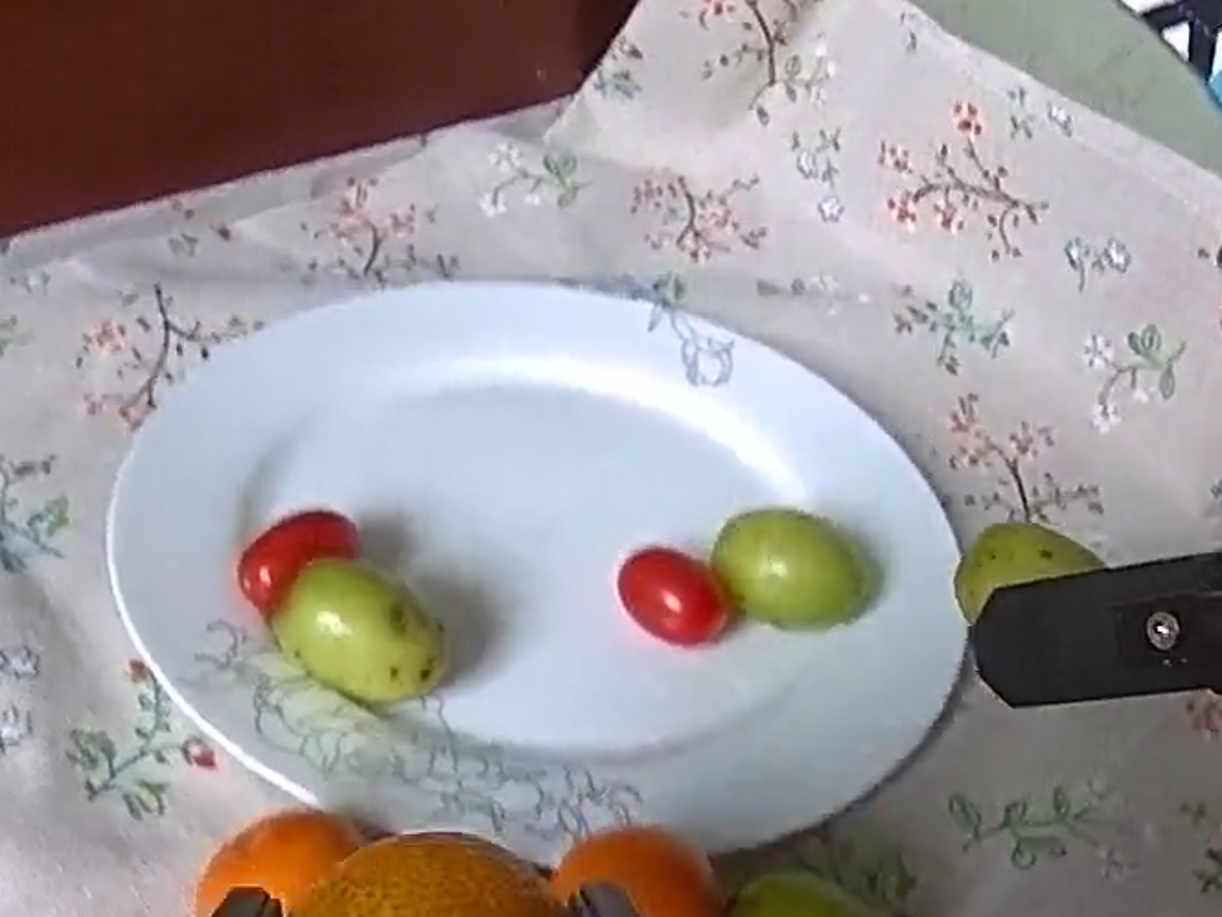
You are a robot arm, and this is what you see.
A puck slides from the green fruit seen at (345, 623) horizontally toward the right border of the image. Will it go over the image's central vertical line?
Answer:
Yes.
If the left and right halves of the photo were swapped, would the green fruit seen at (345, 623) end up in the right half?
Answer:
Yes.
